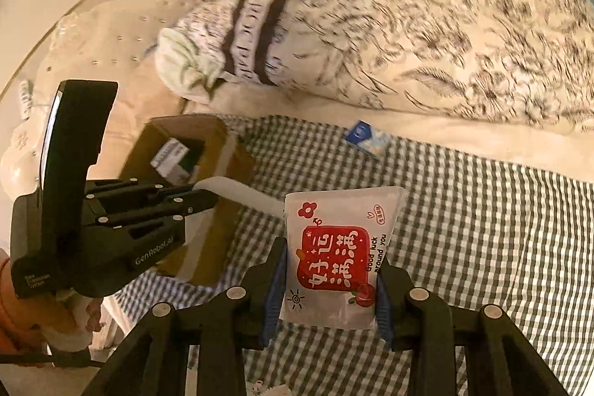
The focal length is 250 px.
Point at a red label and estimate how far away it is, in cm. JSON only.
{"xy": [333, 255], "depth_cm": 10.8}
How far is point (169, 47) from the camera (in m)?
0.513
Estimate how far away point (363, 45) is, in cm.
40.2
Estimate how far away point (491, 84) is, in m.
0.340
